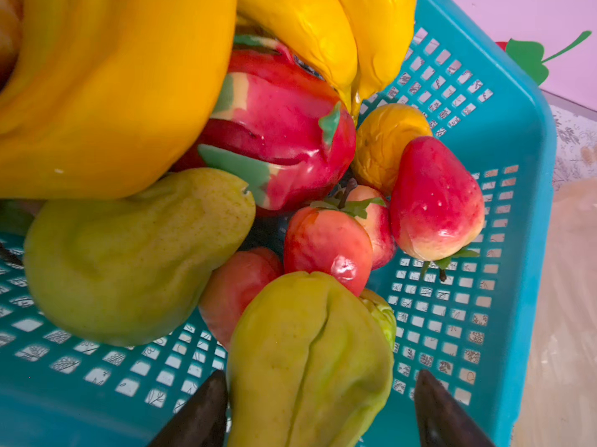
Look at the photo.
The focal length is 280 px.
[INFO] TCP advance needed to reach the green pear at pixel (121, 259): 0.025 metres
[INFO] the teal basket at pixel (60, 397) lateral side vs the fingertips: left
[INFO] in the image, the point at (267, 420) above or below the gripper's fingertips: below
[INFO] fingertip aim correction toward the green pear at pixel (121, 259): 0.072 metres to the left and 0.031 metres up
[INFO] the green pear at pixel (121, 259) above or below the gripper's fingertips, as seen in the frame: above
